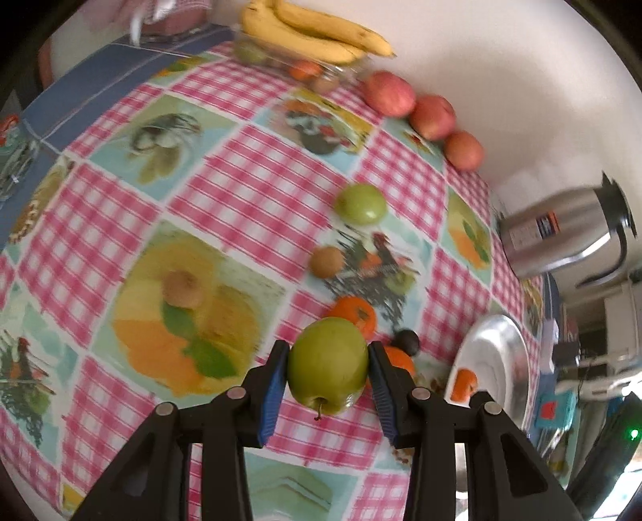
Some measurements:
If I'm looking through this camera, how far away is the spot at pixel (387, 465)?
0.179 m
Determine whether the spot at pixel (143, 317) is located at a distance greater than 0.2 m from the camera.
no
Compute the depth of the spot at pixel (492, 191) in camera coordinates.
0.396 m
